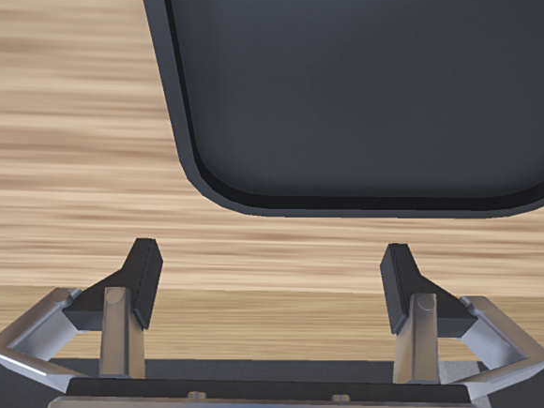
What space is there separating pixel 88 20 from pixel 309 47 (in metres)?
0.066

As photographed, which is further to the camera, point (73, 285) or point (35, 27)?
point (73, 285)

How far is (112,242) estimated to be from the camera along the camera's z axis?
208mm

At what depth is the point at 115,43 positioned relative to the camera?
12.6cm

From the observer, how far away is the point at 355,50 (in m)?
0.123

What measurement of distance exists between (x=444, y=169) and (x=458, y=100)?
0.109 feet

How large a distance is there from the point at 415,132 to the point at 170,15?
9.2 cm

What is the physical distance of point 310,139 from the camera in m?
0.151

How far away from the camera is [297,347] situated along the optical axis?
31.6 centimetres

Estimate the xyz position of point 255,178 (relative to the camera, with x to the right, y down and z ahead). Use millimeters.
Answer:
(-7, -10, 167)

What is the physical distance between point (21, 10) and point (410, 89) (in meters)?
0.121

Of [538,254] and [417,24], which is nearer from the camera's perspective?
[417,24]

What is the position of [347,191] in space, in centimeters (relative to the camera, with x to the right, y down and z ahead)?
(3.2, -0.5, 17.3)

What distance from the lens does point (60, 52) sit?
0.128 meters

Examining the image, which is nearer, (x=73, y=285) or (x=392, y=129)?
(x=392, y=129)

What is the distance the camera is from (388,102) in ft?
0.453

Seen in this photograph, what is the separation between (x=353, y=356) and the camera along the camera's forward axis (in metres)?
0.331
